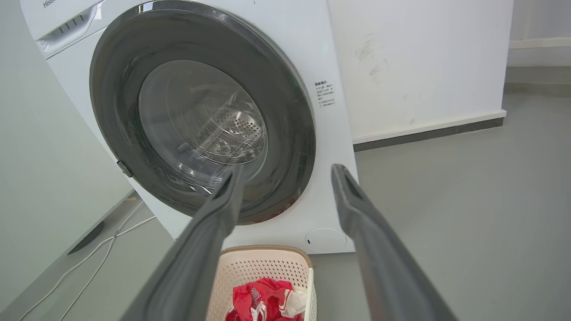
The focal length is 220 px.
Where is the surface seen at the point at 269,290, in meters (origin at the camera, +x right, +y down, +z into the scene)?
(-0.037, 0.356, 0.596)

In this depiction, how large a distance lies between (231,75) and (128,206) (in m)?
1.394

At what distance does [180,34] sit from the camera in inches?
13.79

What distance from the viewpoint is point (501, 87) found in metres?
0.868

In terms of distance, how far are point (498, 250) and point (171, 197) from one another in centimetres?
85.8

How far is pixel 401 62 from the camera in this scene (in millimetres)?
882

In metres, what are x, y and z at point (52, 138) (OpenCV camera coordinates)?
(-1.097, -0.096, 1.009)

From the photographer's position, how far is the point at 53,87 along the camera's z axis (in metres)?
1.029

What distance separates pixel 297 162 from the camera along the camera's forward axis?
43.1 centimetres

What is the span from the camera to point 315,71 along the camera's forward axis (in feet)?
1.268

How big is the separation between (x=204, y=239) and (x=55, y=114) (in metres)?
1.467

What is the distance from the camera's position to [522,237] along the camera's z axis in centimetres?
54.8

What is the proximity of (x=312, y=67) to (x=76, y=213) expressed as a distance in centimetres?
134.8

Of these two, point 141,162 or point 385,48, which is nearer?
point 141,162

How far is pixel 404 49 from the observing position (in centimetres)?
85.7

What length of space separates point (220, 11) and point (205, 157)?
1.211ft

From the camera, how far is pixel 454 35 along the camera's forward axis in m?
0.808

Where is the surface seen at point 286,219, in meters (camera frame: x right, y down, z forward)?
(0.009, 0.163, 0.599)

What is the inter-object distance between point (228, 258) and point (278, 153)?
37.6 cm

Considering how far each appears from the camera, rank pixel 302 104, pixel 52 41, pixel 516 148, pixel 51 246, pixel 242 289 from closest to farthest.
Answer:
pixel 302 104 < pixel 52 41 < pixel 242 289 < pixel 516 148 < pixel 51 246

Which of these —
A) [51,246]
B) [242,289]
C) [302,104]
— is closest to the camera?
[302,104]

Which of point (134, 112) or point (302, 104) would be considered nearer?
point (302, 104)
